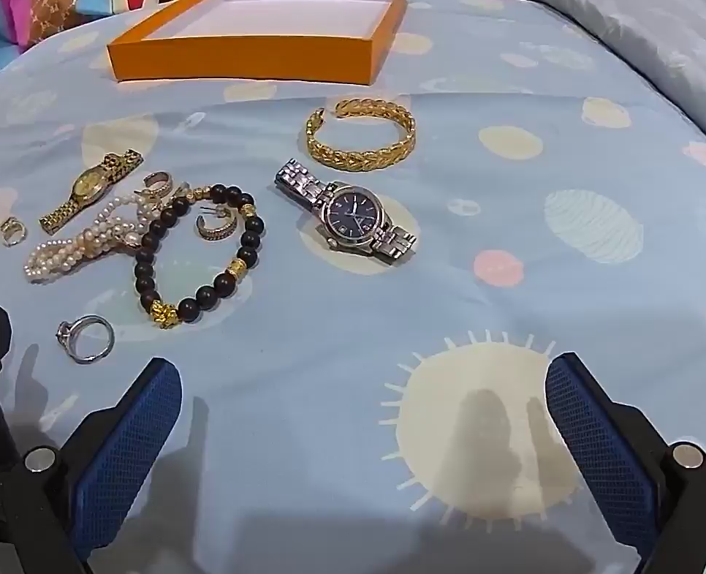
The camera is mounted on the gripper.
By my estimate, point [75, 153] is 23.3 cm from the camera.
By my estimate, point [416, 120] is 23.9 cm from the camera.
The estimated depth of point [633, 167] from the camera is 21.1 cm.
